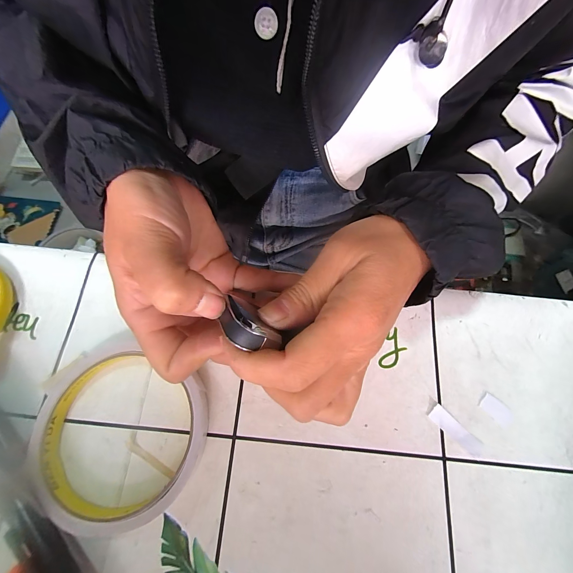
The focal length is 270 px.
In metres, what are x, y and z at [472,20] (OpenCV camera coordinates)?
(0.096, -0.137, 0.137)

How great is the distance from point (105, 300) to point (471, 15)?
0.869ft

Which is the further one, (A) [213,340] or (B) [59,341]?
(B) [59,341]

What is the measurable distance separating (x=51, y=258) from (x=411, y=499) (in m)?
0.270

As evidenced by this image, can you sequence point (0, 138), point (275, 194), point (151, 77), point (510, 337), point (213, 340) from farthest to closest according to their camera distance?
point (0, 138), point (275, 194), point (510, 337), point (151, 77), point (213, 340)

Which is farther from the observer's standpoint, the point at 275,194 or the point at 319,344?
the point at 275,194

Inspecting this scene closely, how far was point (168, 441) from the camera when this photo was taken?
15.2cm

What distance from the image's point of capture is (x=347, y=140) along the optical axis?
0.603 feet

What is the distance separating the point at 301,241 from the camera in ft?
1.088

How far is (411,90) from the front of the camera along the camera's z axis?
16.1cm

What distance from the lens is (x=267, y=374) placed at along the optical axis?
10.5cm

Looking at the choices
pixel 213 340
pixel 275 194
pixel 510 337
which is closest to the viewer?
pixel 213 340

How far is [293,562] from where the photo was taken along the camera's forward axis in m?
0.136

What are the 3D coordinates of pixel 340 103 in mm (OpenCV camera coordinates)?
(34, -113, 165)

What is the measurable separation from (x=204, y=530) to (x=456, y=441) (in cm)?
14.7

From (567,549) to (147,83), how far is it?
0.339 metres

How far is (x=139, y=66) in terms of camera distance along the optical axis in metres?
0.143

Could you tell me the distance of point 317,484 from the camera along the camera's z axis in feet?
0.481

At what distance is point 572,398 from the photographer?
6.43 inches

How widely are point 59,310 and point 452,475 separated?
25.8 cm

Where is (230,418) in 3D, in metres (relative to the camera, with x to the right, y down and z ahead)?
(-0.033, 0.077, 0.156)

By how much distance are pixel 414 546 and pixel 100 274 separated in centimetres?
24.5

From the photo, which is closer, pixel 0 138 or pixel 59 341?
pixel 59 341
